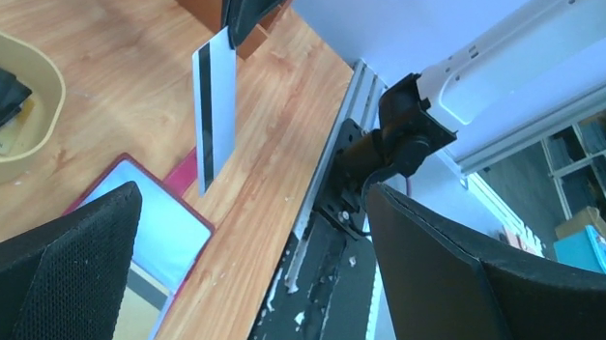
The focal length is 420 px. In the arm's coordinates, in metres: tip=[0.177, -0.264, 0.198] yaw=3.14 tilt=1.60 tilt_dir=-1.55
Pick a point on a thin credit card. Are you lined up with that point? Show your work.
Thin credit card: at (216, 55)
Where the gripper would land if lowered straight down: (81, 327)
Offset right in the picture ≈ -0.014 m (measured parallel to the ground, though from here the point appears right of the landing spot)
Offset up in the picture ≈ 0.085 m
Picture right, in the arm's axes = (cos(yaw), sin(yaw)) = (cos(3.14), sin(3.14)) = (-1.000, 0.002)
Picture up, in the arm's axes = (-sin(yaw), cos(yaw)) = (-0.002, -1.000)
Move = offset right × picture right + offset up × picture up = -0.014 × (-1.000, 0.002) + 0.085 × (-0.002, -1.000) = (0.014, -0.085) m
New position = tip + move = (0.177, -0.264) + (0.014, -0.085) = (0.191, -0.349) m
Distance to move = √(0.014² + (-0.085)²) = 0.086 m
Lined up (within 0.02 m)? 0.086 ≥ 0.02, so no
